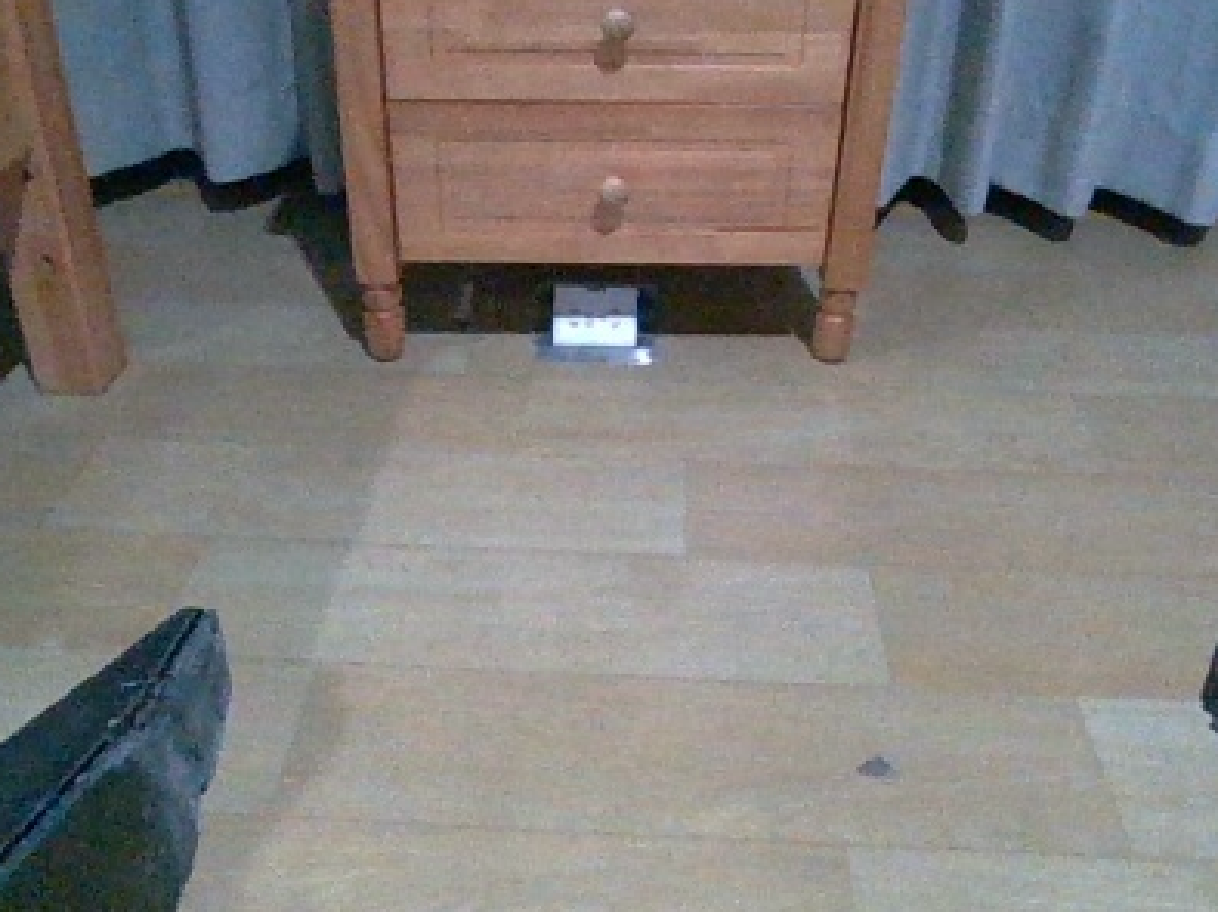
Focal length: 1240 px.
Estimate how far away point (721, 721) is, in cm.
79.1
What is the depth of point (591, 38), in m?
0.985
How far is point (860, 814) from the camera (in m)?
0.725
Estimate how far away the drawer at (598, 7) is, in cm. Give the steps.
Actual size ≈ 37.1 cm
Endpoints: (380, 5), (850, 11)
Size in the image = √((850 − 380)² + (11 − 5)²) = 470 px
Distance = focal length × actual size / size in the image = 1240 × 37.1 / 470 = 97.9 cm
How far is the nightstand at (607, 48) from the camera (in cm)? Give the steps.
Actual size ≈ 44.9 cm
Endpoints: (336, 47), (899, 51)
Size in the image = √((899 − 336)² + (51 − 47)²) = 563 px
Distance = focal length × actual size / size in the image = 1240 × 44.9 / 563 = 98.9 cm
